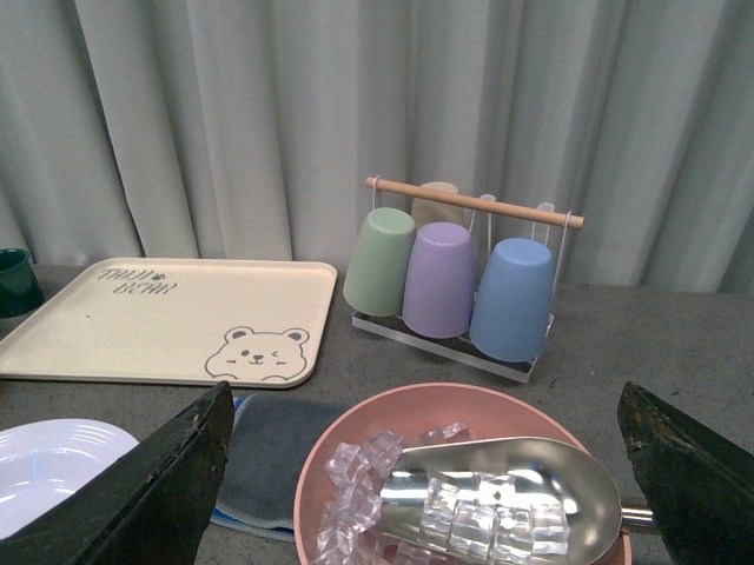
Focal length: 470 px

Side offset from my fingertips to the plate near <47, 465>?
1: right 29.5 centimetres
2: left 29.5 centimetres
2
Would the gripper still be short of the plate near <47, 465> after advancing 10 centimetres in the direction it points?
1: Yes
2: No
1
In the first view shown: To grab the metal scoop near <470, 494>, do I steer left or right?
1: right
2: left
1
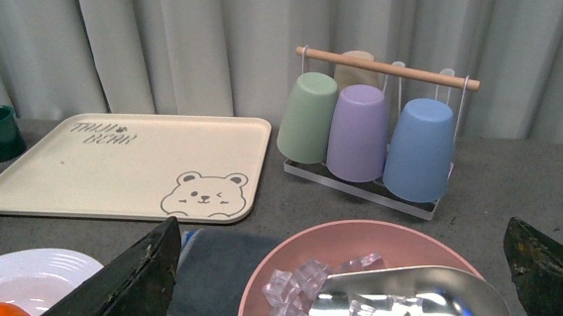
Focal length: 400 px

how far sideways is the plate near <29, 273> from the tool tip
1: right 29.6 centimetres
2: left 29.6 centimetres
2
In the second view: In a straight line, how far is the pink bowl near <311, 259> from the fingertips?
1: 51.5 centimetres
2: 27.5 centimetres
2
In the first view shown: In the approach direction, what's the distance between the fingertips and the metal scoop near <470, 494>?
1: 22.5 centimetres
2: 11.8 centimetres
2
